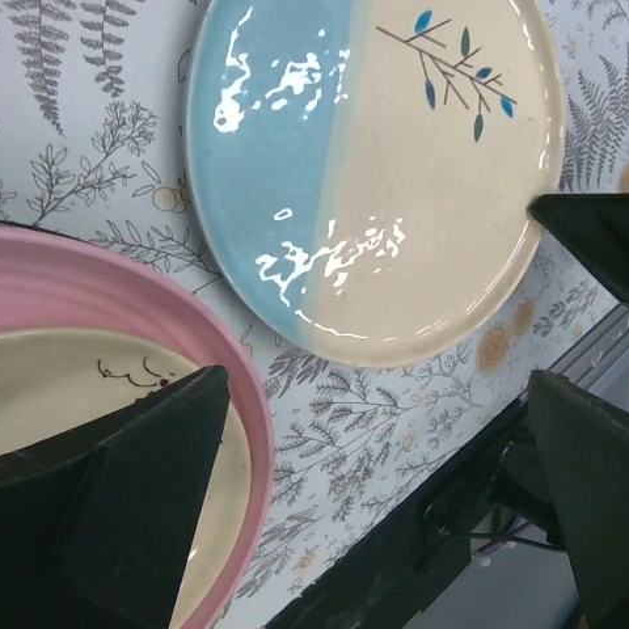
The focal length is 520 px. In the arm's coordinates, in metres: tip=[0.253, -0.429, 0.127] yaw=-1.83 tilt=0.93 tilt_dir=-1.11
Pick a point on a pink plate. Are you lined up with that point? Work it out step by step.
Pink plate: pixel (34, 281)
Where the gripper would land if it went straight down: (206, 306)
Error right in the picture ≈ -0.064 m
Error up in the picture ≈ 0.027 m
Picture right, in the arm's axes = (cos(yaw), sin(yaw)) = (cos(-1.83), sin(-1.83)) = (-0.256, -0.967)
Picture up, in the arm's axes = (-sin(yaw), cos(yaw)) = (0.967, -0.256)
Move = error right · picture right + error up · picture up = -0.064 · (-0.256, -0.967) + 0.027 · (0.967, -0.256) = (0.042, 0.055) m
Target = tip + move = (0.253, -0.429) + (0.042, 0.055) = (0.295, -0.374) m
Length of the move = √(0.042² + 0.055²) = 0.069 m
Lined up (within 0.02 m)? 0.069 ≥ 0.02, so no
